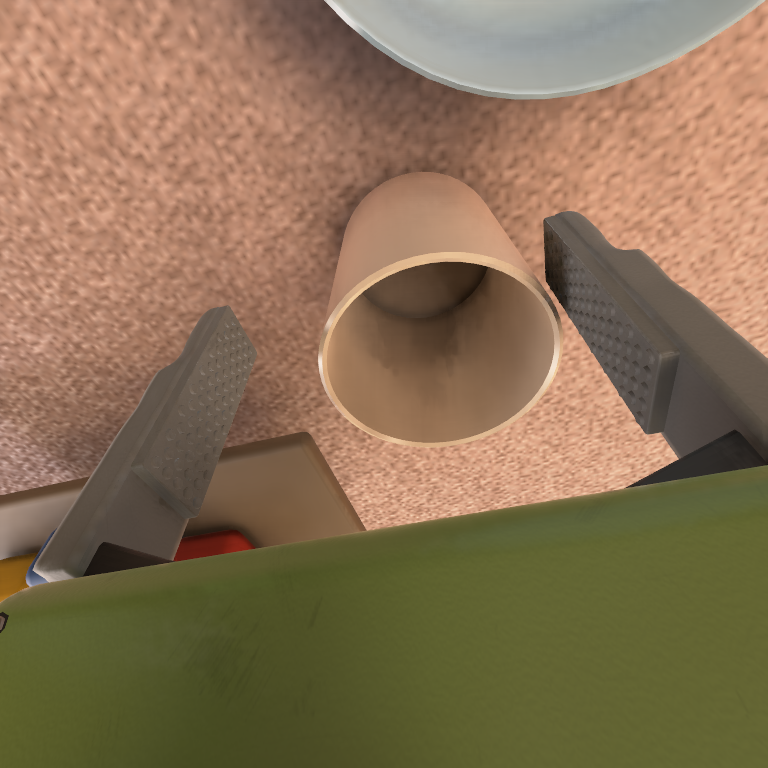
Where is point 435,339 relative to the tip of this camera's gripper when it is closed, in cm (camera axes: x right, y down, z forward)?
(2.5, 0.9, 6.0)

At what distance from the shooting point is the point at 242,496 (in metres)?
0.211

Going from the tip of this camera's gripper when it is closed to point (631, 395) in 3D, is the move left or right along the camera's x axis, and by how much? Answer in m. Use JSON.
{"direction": "right", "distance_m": 0.052}

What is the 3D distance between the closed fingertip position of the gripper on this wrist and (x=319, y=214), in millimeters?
72

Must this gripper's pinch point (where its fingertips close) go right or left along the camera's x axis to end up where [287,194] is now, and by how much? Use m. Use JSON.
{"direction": "left", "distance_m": 0.042}

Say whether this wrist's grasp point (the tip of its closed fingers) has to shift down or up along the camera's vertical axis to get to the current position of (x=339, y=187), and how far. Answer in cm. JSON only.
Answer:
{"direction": "up", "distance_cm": 5.5}

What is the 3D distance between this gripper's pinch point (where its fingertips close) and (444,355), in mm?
59

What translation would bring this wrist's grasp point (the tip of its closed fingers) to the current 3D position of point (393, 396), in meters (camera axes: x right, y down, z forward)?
(0.004, 0.036, 0.028)

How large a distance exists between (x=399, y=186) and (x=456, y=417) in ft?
0.303

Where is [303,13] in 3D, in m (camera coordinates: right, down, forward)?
(-0.028, -0.128, 0.146)

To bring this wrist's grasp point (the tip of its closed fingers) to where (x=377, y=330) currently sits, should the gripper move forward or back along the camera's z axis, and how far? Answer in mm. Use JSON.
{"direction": "forward", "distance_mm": 56}

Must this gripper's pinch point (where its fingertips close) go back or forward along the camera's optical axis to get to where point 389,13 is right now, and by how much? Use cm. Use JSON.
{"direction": "back", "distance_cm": 2.4}

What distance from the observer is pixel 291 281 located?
0.212 meters

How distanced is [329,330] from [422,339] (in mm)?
89

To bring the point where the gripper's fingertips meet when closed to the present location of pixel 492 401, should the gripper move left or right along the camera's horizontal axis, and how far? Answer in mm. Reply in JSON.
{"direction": "right", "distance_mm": 41}

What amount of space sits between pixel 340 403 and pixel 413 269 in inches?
3.53

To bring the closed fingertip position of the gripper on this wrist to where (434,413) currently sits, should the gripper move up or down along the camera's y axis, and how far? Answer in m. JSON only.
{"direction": "down", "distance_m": 0.042}

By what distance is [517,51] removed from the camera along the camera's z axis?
12.9 centimetres

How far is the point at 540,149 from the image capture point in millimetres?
174

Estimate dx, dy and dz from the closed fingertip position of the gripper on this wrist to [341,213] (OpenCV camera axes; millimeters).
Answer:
(-19, -46, 47)
